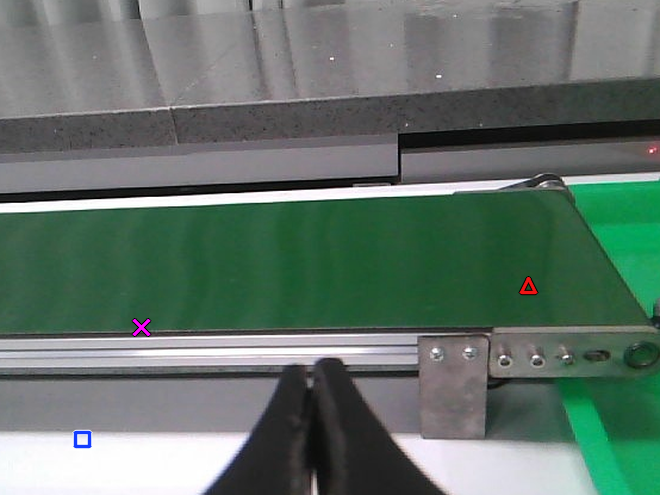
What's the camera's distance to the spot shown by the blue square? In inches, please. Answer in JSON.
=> {"value_in": 13.4}
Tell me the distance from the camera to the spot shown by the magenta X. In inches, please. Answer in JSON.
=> {"value_in": 12.3}
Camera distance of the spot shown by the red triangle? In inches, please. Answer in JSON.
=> {"value_in": 12.6}
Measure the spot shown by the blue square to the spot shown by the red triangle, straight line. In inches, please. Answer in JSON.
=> {"value_in": 10.5}
